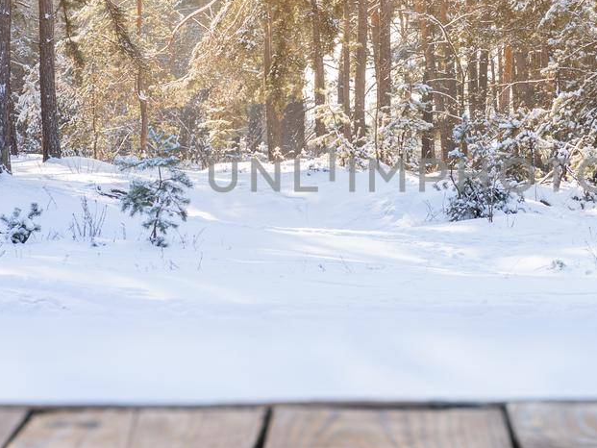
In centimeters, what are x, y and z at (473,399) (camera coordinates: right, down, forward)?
(24, 24, 143)

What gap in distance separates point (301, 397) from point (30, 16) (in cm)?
3142

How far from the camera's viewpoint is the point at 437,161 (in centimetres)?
1812

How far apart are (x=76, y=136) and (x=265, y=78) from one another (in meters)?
7.00

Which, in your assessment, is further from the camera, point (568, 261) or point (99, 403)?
point (568, 261)

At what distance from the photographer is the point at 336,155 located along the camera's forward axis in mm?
16295

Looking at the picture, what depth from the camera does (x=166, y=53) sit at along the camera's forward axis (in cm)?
2858

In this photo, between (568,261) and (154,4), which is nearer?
(568,261)

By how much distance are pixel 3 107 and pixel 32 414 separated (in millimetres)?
12849

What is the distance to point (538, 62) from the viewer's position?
65.4 ft

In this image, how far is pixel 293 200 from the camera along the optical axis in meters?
13.9

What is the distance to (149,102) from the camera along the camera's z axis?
77.0ft

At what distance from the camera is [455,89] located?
27.2 meters

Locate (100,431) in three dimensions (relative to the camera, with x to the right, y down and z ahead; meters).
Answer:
(-0.24, 0.25, 1.33)

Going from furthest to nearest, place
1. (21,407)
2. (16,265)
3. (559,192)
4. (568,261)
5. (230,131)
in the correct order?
(230,131) > (559,192) > (568,261) > (16,265) > (21,407)

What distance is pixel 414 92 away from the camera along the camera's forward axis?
49.4 feet

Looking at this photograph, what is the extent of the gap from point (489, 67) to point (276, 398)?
26.4m

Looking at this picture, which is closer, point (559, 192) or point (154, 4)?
point (559, 192)

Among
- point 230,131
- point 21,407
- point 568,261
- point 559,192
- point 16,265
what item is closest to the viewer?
point 21,407

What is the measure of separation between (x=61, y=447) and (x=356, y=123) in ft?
53.2

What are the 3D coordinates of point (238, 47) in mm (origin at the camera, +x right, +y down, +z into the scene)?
(-1203, -3641, 21744)

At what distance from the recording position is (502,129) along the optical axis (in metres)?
13.2

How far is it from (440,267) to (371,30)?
1694cm
